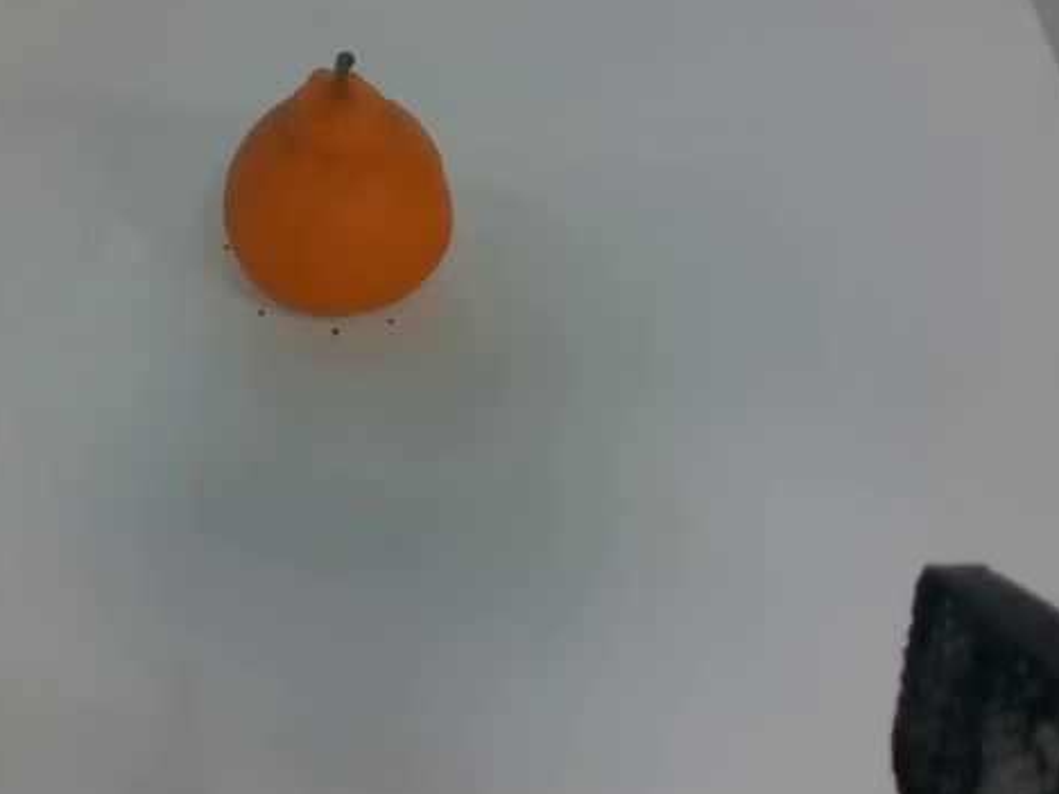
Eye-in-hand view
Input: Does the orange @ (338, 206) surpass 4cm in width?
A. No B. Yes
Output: B.
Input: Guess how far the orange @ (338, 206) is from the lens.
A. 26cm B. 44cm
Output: B.
